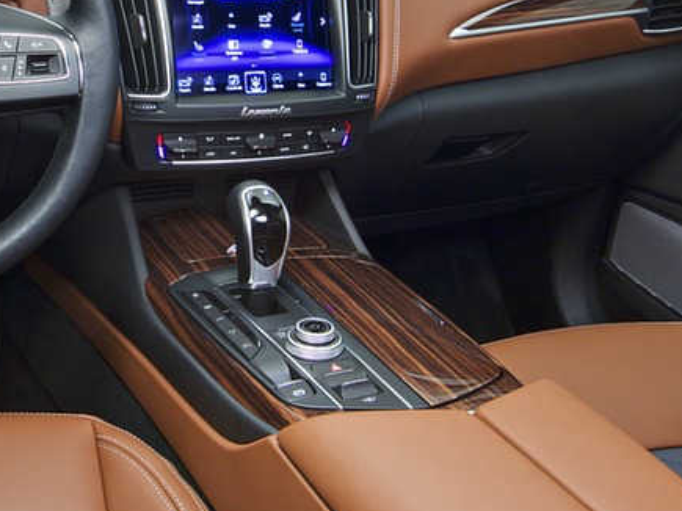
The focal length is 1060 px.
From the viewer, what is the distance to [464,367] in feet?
4.65

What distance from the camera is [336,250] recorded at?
181 centimetres

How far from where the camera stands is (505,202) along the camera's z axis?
2419mm

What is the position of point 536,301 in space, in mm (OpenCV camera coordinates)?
(445, 104, 2581)

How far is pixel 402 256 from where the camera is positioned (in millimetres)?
2522

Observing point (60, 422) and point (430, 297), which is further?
point (430, 297)

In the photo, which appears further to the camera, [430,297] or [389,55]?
[430,297]

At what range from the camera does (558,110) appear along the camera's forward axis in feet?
7.12

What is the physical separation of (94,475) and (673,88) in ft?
5.17

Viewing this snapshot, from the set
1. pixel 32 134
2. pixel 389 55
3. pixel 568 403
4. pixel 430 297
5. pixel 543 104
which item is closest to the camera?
pixel 568 403

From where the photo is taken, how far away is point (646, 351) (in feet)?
5.76

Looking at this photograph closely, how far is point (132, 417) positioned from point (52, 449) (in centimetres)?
49

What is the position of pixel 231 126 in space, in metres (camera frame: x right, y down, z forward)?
(-0.17, -0.20, 1.64)

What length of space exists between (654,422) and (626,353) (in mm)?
136

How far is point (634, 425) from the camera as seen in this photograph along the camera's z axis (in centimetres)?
163

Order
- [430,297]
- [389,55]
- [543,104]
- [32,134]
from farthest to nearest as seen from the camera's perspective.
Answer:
[430,297]
[543,104]
[389,55]
[32,134]

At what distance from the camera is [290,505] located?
1192 millimetres

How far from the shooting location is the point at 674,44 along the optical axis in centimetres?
230

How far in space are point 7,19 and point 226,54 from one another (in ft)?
1.59

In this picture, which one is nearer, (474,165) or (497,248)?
(474,165)

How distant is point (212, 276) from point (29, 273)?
0.51 m

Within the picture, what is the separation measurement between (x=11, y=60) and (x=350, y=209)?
3.47 feet

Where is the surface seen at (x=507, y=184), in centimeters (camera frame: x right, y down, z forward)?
(34, -15, 232)
